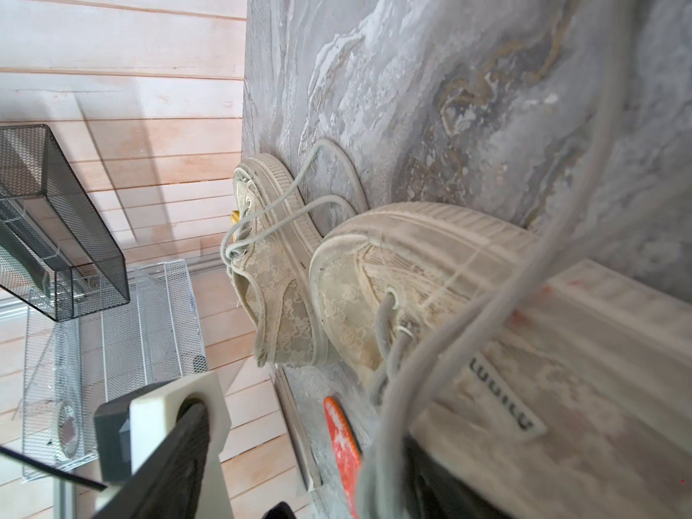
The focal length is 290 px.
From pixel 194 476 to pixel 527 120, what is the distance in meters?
0.156

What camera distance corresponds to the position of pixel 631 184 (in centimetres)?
9.8

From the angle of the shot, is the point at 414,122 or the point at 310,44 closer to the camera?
the point at 414,122

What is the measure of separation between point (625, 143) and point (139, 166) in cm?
61.0

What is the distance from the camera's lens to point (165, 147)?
47.2cm

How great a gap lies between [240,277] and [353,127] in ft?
0.542

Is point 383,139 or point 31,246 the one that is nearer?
point 383,139

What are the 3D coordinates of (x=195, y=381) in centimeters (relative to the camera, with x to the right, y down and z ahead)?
(-6.4, 4.8, 11.5)

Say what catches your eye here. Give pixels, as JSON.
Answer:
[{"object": "tongue", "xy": [401, 331]}]

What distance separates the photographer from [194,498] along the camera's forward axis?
0.078m

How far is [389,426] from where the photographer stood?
9.0cm

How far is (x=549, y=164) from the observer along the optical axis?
113mm

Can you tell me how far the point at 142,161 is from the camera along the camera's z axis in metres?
0.473

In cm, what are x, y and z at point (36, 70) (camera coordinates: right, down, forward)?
(-39.3, -22.5, 31.1)

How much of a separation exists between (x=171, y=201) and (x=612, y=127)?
664mm

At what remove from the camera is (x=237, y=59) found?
40.6cm

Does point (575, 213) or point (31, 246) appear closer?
point (575, 213)

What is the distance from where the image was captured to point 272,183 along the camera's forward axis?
0.299 metres
